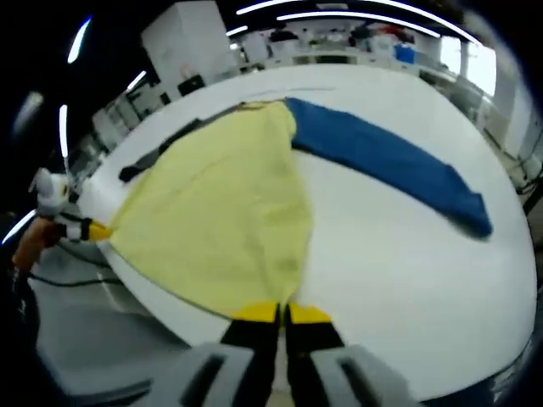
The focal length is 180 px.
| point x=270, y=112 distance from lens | 29 cm |
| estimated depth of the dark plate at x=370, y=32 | dark plate not visible |
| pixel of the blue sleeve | x=390, y=165 |
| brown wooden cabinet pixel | brown wooden cabinet not found |
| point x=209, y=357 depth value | 5 cm |
